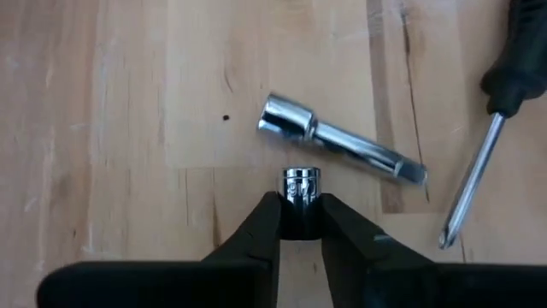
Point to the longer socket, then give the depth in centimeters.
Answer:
(338, 141), 10.3 centimeters

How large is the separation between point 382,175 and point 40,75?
0.487 ft

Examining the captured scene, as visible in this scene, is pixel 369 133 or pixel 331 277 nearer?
pixel 331 277

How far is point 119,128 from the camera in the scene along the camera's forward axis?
11.2 cm

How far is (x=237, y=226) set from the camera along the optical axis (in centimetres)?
11.1

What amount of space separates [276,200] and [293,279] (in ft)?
0.118

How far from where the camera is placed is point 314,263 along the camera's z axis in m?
0.110

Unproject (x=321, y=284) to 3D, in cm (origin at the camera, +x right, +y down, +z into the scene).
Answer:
(1.9, 5.1, 10.9)

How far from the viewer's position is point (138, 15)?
119mm

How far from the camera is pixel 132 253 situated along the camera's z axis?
4.21 inches

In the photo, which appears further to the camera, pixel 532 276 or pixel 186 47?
pixel 186 47

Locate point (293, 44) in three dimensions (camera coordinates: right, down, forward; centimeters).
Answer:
(0.8, -4.9, 12.2)

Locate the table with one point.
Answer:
(128, 128)

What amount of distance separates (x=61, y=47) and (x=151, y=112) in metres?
0.047

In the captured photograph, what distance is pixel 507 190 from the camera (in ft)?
0.395

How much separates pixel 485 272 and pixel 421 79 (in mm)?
109

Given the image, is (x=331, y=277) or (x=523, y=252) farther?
(x=523, y=252)

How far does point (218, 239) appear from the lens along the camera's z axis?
11.0 cm

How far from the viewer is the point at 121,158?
11.1 centimetres
